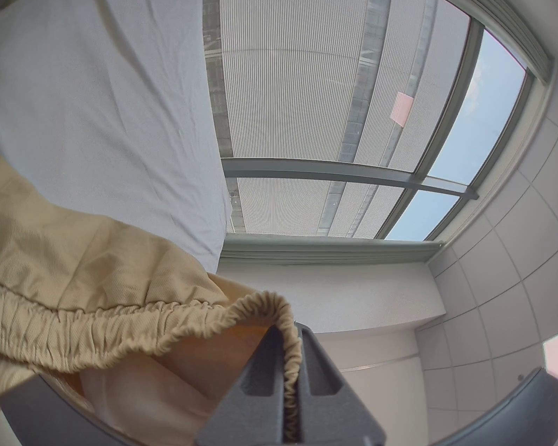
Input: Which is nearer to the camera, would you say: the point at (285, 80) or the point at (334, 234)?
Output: point at (285, 80)
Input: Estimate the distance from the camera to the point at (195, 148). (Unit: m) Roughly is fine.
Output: 0.8
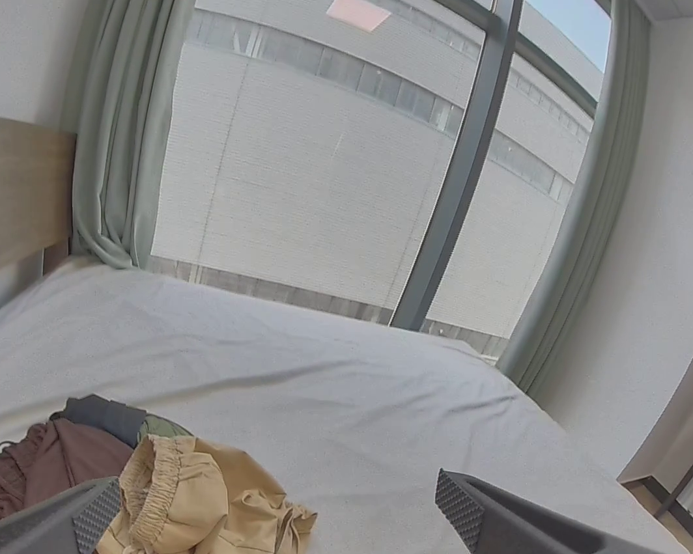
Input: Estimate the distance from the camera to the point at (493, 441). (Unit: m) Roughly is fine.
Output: 0.9
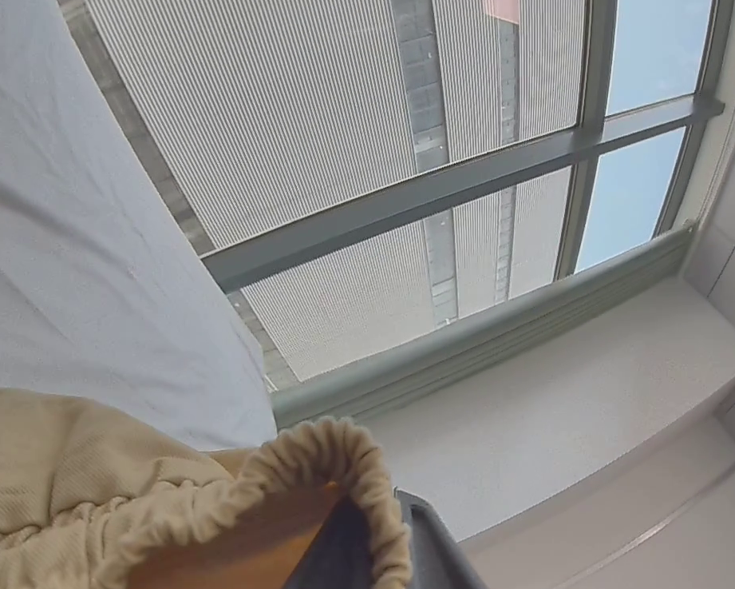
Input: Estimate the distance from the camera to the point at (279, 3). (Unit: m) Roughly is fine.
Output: 0.9
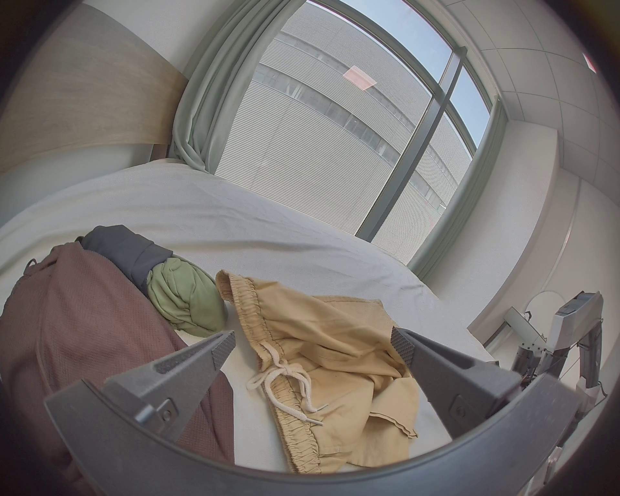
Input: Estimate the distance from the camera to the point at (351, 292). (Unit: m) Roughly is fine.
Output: 0.5
